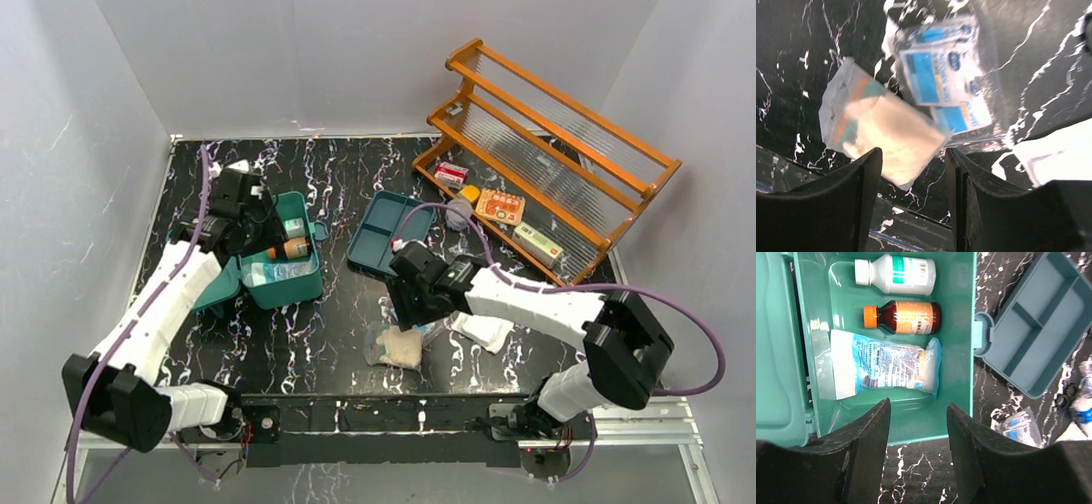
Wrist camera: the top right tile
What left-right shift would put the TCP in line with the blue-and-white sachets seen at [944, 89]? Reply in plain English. Compared with the fingertips, the blue-and-white sachets seen at [944, 89] sits off to the side by 1.0 in right.
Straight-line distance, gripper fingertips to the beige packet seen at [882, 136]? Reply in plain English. The separation between the fingertips and the beige packet seen at [882, 136] measures 2.2 in.
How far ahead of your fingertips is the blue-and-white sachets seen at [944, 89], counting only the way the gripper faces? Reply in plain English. Counting only the direction the gripper points, the blue-and-white sachets seen at [944, 89] is ahead of the jaw tips by 1.8 in.
